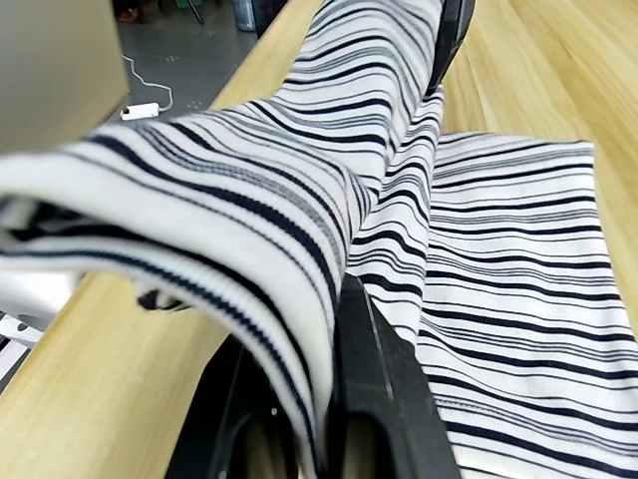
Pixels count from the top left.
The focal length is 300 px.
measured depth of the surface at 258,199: 0.065 m.
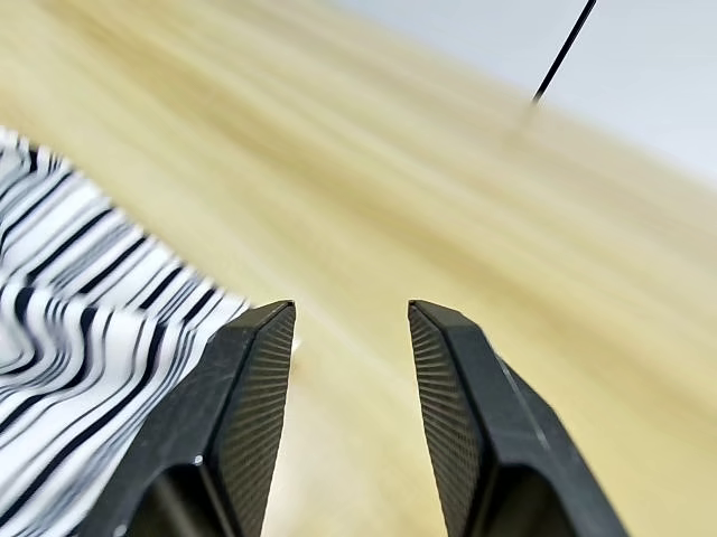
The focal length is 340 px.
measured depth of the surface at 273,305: 0.099 m.
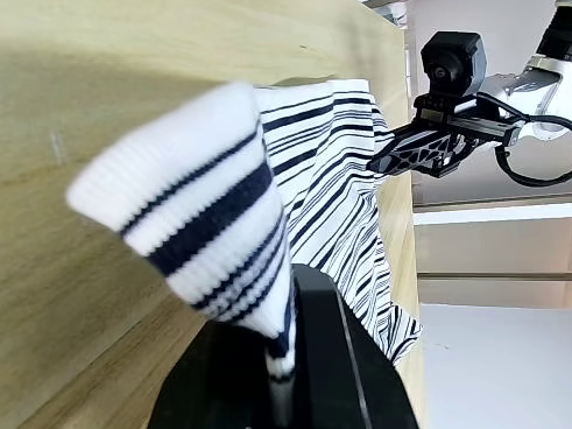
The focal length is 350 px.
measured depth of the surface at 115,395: 0.081 m.
